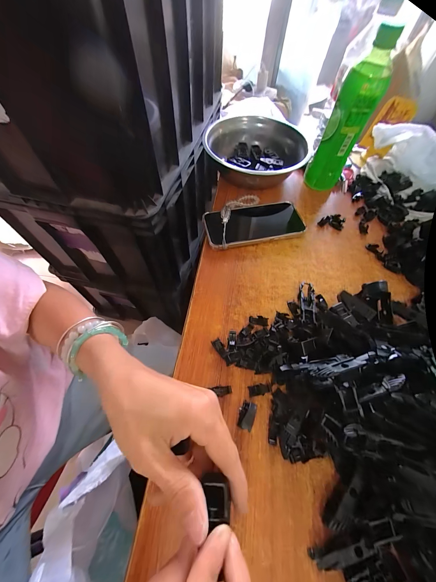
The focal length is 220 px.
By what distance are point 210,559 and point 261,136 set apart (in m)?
0.607

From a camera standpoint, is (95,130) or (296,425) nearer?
(296,425)

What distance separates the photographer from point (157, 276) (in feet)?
2.032

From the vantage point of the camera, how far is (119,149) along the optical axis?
1.181 feet

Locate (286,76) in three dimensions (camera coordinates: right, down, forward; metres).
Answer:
(0.331, -1.035, 1.069)

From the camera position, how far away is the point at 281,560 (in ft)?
0.627

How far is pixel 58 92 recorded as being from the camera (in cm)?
29.3

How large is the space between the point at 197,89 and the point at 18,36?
1.660 ft

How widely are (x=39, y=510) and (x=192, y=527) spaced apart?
0.559m

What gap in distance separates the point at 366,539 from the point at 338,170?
1.621 feet

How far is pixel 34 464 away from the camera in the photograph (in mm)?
270

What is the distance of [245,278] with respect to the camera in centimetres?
33.6

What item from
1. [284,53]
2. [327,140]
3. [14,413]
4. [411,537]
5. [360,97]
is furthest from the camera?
[284,53]

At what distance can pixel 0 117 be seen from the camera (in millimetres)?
290

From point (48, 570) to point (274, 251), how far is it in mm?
459

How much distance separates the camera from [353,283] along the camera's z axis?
1.108 ft

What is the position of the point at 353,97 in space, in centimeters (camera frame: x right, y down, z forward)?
(19.3, -27.5, 31.5)

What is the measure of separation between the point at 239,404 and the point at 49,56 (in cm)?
45.2

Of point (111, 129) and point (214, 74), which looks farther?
point (214, 74)

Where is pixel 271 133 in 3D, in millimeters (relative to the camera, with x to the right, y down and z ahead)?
(115, -336, 470)

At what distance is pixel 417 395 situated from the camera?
0.690 feet

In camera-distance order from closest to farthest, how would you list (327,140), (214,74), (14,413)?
(14,413) < (327,140) < (214,74)

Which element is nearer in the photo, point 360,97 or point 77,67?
point 77,67
